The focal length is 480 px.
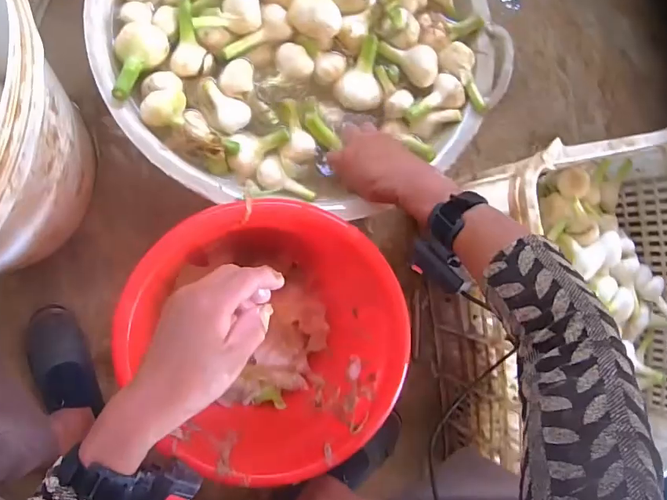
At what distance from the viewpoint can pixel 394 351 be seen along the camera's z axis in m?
0.494

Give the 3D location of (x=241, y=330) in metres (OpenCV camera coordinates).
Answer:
(-0.062, 0.056, 0.324)

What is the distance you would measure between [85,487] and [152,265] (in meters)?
0.214

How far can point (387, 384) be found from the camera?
49.5 cm

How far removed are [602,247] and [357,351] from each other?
1.218ft

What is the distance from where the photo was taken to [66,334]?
0.573 m

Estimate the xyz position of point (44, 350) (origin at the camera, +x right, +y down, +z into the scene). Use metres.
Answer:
(-0.384, 0.150, 0.558)

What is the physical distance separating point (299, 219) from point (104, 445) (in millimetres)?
278

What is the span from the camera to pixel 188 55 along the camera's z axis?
50.5 centimetres

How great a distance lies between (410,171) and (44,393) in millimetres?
549

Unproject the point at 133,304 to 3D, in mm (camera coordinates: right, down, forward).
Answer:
(-181, 54, 411)

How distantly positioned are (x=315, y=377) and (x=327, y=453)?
148 millimetres

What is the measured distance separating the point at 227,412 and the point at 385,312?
0.242 meters

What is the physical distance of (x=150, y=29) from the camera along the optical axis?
1.566 ft

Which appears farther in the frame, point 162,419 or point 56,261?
point 56,261

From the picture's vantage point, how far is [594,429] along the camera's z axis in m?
0.244

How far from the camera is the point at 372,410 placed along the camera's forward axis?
19.22 inches

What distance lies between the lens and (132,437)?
284mm

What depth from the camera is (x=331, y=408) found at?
0.548 m
